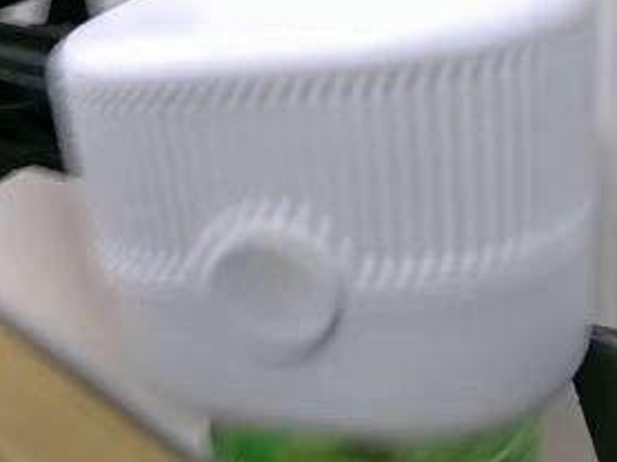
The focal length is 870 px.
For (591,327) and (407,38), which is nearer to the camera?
(407,38)

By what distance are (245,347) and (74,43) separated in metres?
0.036

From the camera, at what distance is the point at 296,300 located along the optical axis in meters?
0.083

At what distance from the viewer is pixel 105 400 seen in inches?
16.68

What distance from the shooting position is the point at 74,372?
436 mm

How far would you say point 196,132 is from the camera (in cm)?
8.1

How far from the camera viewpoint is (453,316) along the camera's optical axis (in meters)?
0.084

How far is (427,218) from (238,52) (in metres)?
0.022

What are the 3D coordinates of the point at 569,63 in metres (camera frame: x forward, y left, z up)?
(0.081, -0.023, 0.015)

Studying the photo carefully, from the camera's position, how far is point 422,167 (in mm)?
78

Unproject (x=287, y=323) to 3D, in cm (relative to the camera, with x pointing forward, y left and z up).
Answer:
(8.5, 0.2, -0.9)

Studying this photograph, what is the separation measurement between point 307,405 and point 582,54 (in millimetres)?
42

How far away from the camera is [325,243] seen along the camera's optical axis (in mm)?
81

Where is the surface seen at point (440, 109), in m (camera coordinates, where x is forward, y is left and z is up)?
(0.076, -0.011, 0.010)

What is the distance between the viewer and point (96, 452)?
0.397m

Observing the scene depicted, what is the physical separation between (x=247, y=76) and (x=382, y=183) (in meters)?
0.015

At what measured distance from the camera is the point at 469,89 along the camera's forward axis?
7.6cm
